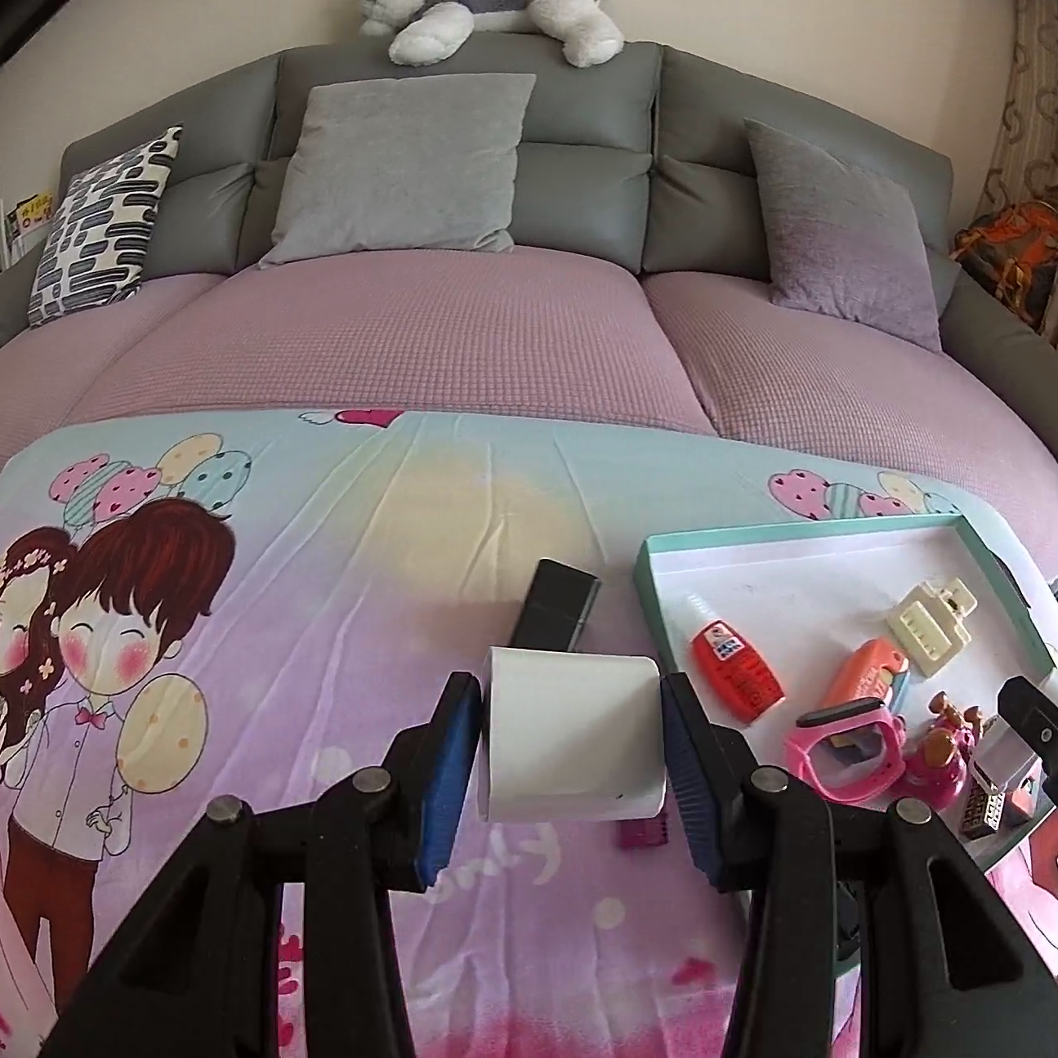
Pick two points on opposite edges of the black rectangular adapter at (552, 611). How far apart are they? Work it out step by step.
Physical size: about 2.8 cm
Endpoints: (524, 600), (585, 624)
Apparent size = sqrt((585 - 524)^2 + (624 - 600)^2) = 66 px
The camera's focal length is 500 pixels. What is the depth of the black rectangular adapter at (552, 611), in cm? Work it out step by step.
Distance = focal length * physical size / apparent size = 500 * 2.8 / 66 = 21.2 cm
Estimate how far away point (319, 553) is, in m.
0.259
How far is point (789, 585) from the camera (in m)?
0.281
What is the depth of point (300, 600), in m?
0.238
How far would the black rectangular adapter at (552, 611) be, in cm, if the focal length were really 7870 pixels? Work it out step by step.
Distance = focal length * physical size / apparent size = 7870 * 2.8 / 66 = 333.9 cm
